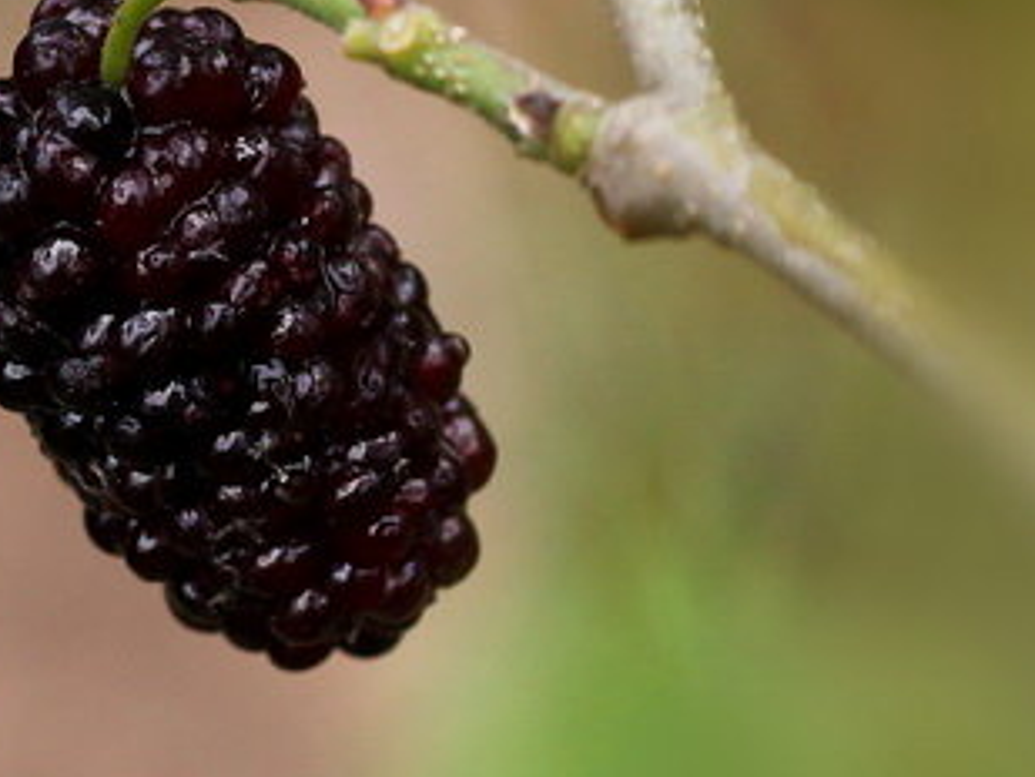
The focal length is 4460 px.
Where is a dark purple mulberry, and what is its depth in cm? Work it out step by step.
Location: (212, 329)
Opposite edges: (31, 21), (400, 631)
Size in the image = sqrt((400 - 31)^2 + (631 - 21)^2) = 713 px
True size: about 2.6 cm
Depth = focal length * true size / size in the image = 4460 * 2.6 / 713 = 16.3 cm
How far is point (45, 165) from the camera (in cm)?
16.0
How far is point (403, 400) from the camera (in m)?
0.167
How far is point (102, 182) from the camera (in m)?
0.160
